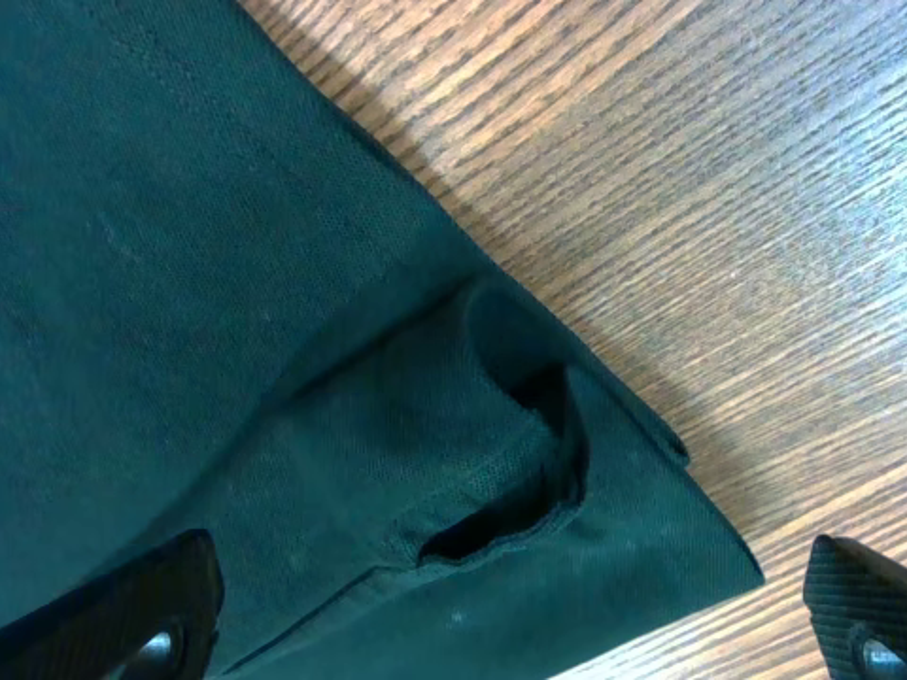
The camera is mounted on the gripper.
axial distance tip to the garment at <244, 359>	57 millimetres
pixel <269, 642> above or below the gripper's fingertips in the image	Below
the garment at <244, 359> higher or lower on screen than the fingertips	Higher
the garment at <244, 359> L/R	Left
